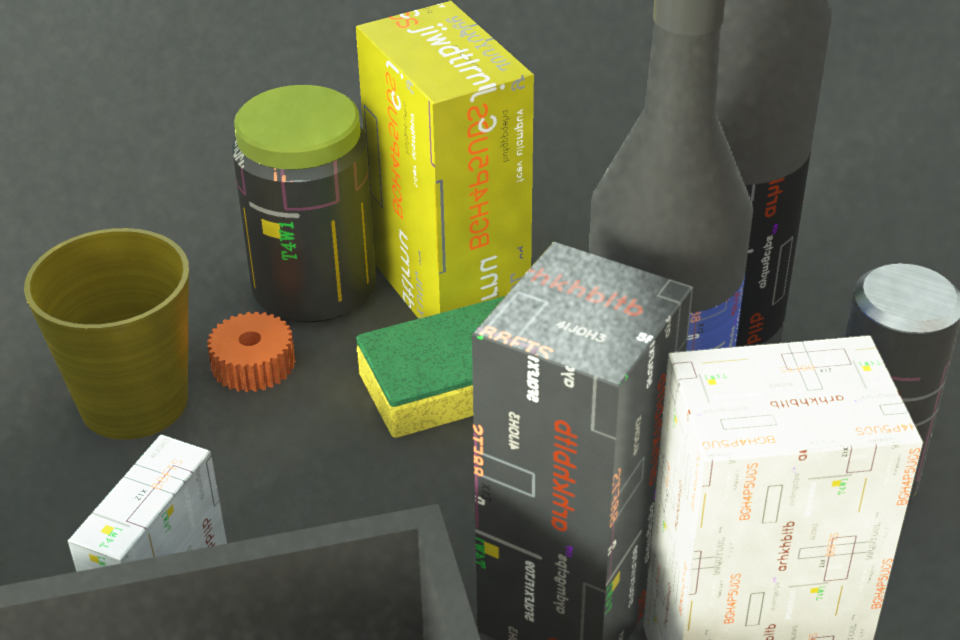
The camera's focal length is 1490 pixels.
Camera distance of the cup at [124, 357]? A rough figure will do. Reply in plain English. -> From where the picture was taken, the cup at [124, 357] is about 799 mm away.
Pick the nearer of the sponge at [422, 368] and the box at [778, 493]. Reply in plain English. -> Out of the sponge at [422, 368] and the box at [778, 493], closest to the camera is the box.
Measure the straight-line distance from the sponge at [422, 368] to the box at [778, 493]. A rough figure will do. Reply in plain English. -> The direct distance between the sponge at [422, 368] and the box at [778, 493] works out to 298 mm.
